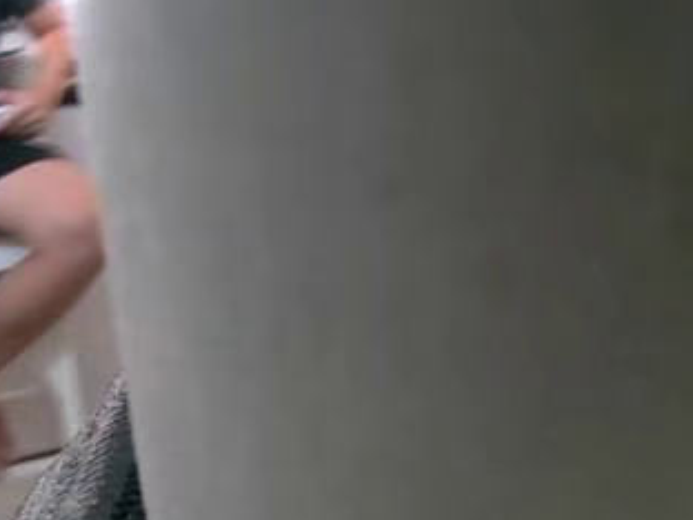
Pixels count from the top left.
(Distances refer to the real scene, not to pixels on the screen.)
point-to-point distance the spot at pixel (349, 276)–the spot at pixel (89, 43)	2 centimeters
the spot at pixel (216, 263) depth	5 centimeters
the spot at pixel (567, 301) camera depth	5 centimeters
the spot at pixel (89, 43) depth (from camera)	6 centimeters
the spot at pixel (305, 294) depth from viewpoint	5 centimeters
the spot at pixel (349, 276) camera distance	5 centimeters
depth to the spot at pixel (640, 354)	5 centimeters
